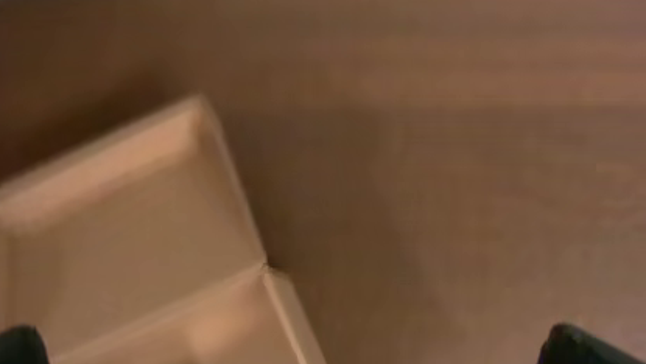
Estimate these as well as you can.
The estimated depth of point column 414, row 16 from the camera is 46.9 cm.
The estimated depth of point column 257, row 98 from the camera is 46.4 cm.
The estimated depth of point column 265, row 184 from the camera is 44.4 cm.
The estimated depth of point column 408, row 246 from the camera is 42.1 cm.
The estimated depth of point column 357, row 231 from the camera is 42.8 cm.
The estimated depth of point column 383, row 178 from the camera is 43.7 cm.
